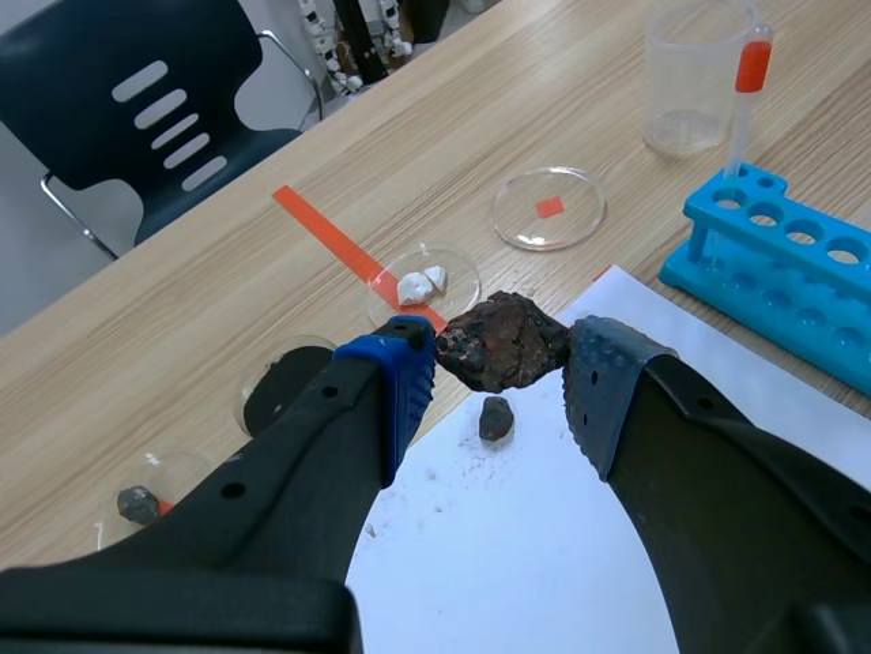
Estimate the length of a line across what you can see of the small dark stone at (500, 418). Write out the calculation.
True size ≈ 2.2 cm
Edges: (479, 418), (513, 418)
Size in pixels = 513 - 479 = 34 px
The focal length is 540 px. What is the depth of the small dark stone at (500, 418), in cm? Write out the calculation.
Distance from the camera = focal length × true size / size in pixels = 540 × 2.2 / 34 = 34.9 cm
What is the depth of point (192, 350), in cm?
45.2
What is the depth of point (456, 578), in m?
0.301
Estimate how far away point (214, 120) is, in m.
1.108
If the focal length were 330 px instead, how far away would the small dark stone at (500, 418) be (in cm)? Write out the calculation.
Distance from the camera = focal length × true size / size in pixels = 330 × 2.2 / 34 = 21.4 cm
